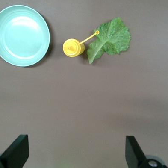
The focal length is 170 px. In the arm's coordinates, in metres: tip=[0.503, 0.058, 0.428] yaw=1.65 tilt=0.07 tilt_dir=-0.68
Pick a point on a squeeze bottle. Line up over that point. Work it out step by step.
Squeeze bottle: pixel (72, 48)
Spot straight below the gripper: (91, 76)
Error right in the image ≈ -0.042 m
Error up in the image ≈ 0.096 m
Image right, in the arm's axes = (cos(yaw), sin(yaw)) = (cos(1.65), sin(1.65)) = (-0.079, 0.997)
Image up, in the arm's axes = (-sin(yaw), cos(yaw)) = (-0.997, -0.079)
Move = error right · image right + error up · image up = -0.042 · (-0.079, 0.997) + 0.096 · (-0.997, -0.079) = (-0.092, -0.049) m
New position = tip + move = (0.503, 0.058) + (-0.092, -0.049) = (0.411, 0.009) m
Length of the move = √((-0.092)² + (-0.049)²) = 0.104 m
Lined up before the move (within 0.02 m)? 0.104 ≥ 0.02, so no
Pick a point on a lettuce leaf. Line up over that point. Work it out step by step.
Lettuce leaf: pixel (110, 40)
Spot straight below the gripper: (91, 76)
Error right in the image ≈ 0.065 m
Error up in the image ≈ 0.120 m
Image right, in the arm's axes = (cos(yaw), sin(yaw)) = (cos(1.65), sin(1.65)) = (-0.079, 0.997)
Image up, in the arm's axes = (-sin(yaw), cos(yaw)) = (-0.997, -0.079)
Move = error right · image right + error up · image up = 0.065 · (-0.079, 0.997) + 0.120 · (-0.997, -0.079) = (-0.125, 0.055) m
New position = tip + move = (0.503, 0.058) + (-0.125, 0.055) = (0.378, 0.113) m
Length of the move = √((-0.125)² + 0.055²) = 0.137 m
Lined up before the move (within 0.02 m)? 0.137 ≥ 0.02, so no
